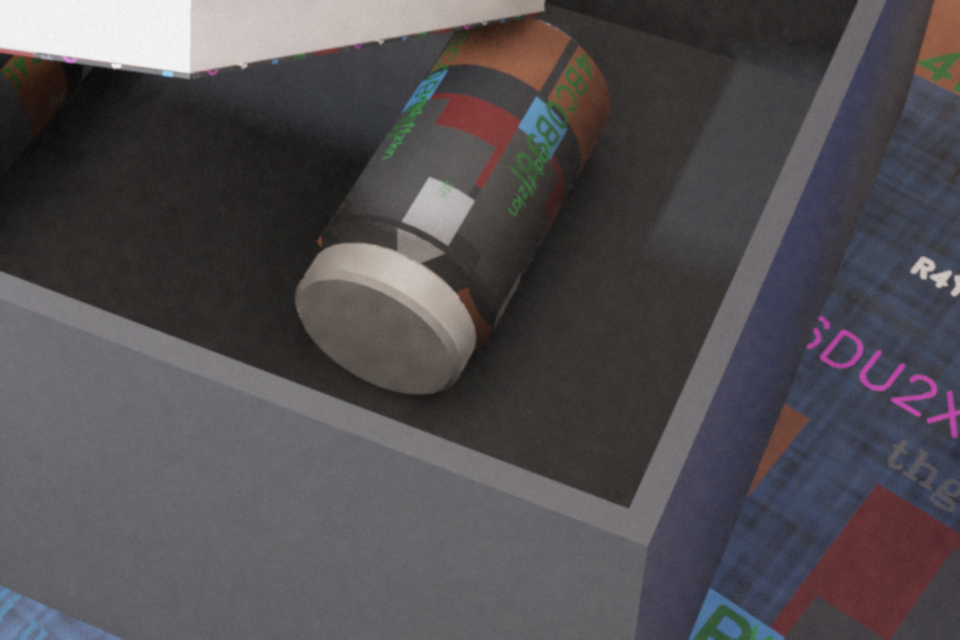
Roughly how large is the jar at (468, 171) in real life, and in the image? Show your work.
True span ≈ 13.1 cm
Edges: (356, 374), (550, 25)
Span in pixels = √((550 − 356)² + (374 − 25)²) = 399 px
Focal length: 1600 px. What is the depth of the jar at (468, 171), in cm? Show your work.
Depth = focal length × true span ÷ span in pixels = 1600 × 13.1 ÷ 399 = 52.5 cm
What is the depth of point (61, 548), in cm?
42.7
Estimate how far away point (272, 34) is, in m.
0.379
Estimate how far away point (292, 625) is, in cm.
39.8
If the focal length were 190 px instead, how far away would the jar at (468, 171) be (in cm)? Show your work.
Depth = focal length × true span ÷ span in pixels = 190 × 13.1 ÷ 399 = 6.2 cm
